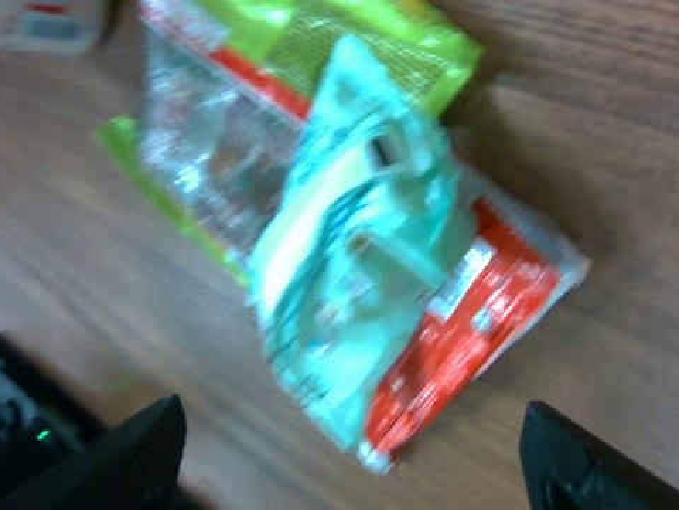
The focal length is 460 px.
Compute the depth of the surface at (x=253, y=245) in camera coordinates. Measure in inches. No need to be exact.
8 inches

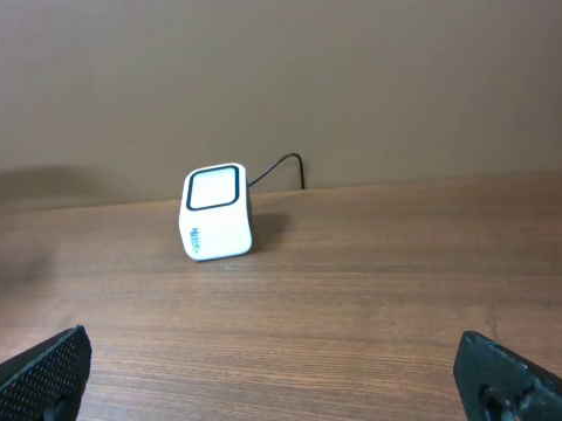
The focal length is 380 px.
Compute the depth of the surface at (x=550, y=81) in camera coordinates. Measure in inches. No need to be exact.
19 inches

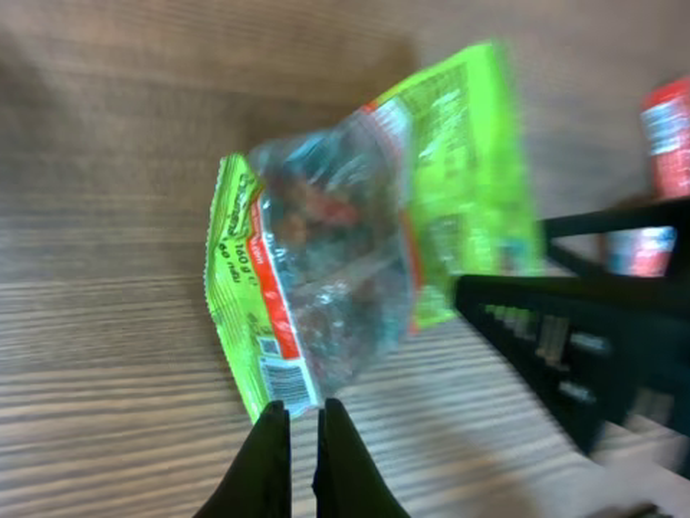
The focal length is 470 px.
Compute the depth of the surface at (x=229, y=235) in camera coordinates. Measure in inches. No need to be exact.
7 inches

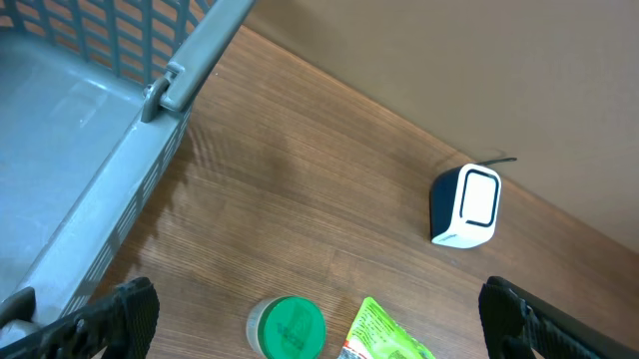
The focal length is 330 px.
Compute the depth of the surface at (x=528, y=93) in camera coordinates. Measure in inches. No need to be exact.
19 inches

